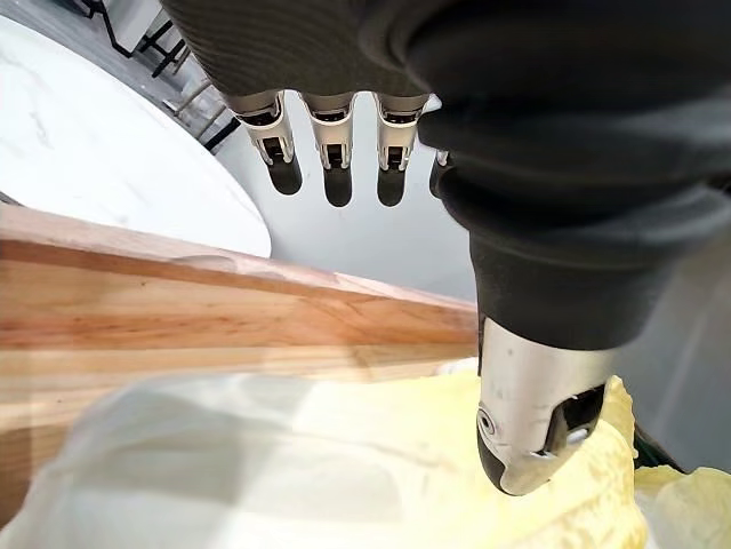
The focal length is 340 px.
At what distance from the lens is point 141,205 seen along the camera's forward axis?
54.6cm

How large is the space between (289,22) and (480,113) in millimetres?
40

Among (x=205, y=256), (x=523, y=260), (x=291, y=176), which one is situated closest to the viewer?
(x=523, y=260)

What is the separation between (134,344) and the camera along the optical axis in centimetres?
12.1

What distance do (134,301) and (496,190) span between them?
10.9 centimetres

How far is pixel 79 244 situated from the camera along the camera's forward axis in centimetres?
8.7

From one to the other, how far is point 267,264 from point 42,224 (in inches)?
2.59

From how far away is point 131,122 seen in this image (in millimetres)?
696

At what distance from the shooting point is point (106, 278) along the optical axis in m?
0.097

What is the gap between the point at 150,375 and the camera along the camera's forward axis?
0.399 feet

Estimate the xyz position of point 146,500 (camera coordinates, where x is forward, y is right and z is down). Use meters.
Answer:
(0.092, -0.061, 0.057)

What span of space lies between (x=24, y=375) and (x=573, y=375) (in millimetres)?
144

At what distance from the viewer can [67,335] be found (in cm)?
10.5

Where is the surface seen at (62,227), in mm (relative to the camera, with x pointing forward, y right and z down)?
(87, -79, -15)

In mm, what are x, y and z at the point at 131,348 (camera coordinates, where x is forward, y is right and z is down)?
(121, -85, 22)

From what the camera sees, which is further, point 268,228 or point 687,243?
point 268,228

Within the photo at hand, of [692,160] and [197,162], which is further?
[197,162]

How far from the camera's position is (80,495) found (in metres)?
0.084

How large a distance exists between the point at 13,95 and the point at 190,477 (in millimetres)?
722

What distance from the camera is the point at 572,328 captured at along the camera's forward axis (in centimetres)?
6.9

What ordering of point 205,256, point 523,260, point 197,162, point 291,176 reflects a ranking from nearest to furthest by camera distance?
point 523,260 → point 205,256 → point 291,176 → point 197,162

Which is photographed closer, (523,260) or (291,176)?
(523,260)

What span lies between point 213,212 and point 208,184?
0.348 feet
